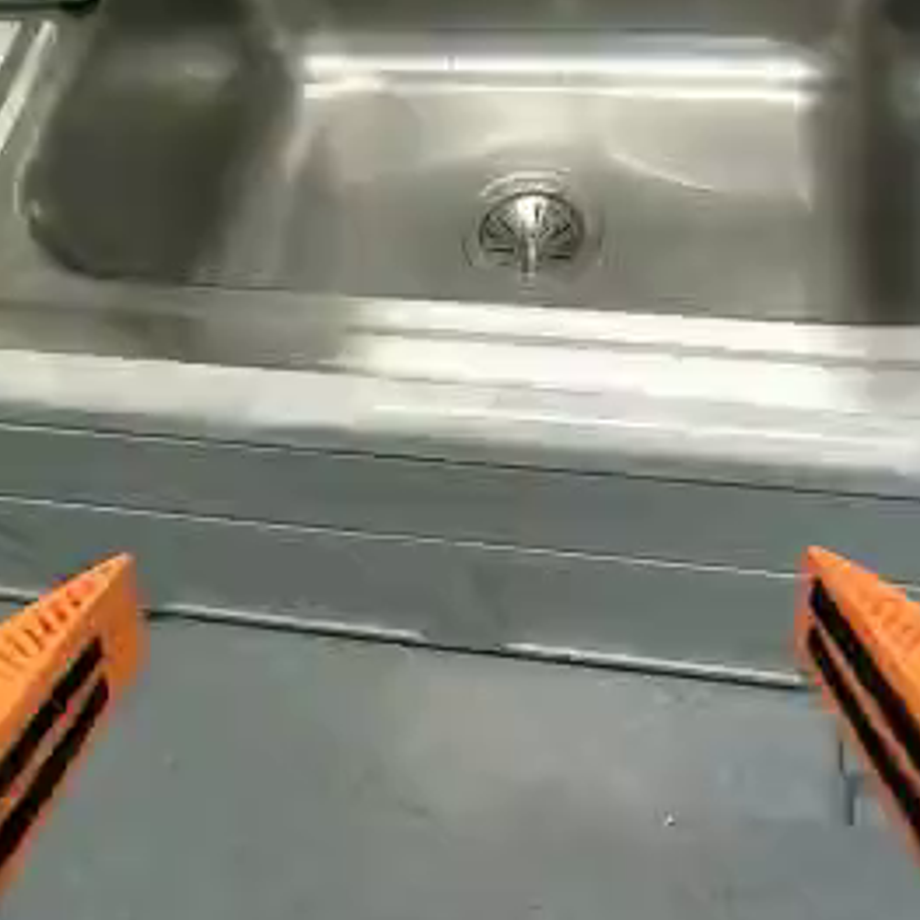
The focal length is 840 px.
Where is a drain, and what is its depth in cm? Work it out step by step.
Location: (536, 229)
Edges: (477, 227), (589, 227)
Span in pixels = 589 - 477 = 112 px
Physical span ≈ 9.1 cm
Depth = focal length * physical span / span in pixels = 840 * 9.1 / 112 = 68.2 cm
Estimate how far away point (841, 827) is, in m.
1.03
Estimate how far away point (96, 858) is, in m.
1.10
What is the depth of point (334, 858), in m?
1.07
